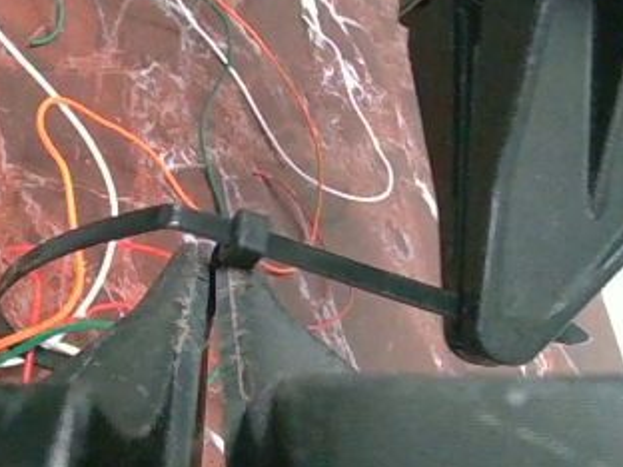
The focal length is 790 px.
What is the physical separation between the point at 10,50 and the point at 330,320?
7.50 inches

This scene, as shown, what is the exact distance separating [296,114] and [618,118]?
294 mm

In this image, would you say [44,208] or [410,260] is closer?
[44,208]

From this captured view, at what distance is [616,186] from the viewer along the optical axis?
15.5 centimetres

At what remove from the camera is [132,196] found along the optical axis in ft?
0.99

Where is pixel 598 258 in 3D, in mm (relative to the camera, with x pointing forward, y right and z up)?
(153, 53, -4)

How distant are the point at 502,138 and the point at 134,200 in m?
0.19

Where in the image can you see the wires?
(96, 154)

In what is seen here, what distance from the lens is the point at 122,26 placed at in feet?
1.11

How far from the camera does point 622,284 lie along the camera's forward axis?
764mm

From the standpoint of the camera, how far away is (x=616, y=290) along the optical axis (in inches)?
30.12

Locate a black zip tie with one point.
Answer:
(174, 222)

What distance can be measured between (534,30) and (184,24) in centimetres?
27.1

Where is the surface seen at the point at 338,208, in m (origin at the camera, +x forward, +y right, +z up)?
(0.429, 0.014, 0.014)

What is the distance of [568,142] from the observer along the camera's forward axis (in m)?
0.15

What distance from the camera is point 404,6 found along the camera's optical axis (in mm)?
188

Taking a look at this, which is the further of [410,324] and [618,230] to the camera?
[410,324]

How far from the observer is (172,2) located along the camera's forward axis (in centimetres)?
37.9

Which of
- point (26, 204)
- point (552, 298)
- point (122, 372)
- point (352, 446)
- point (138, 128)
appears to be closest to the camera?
point (352, 446)
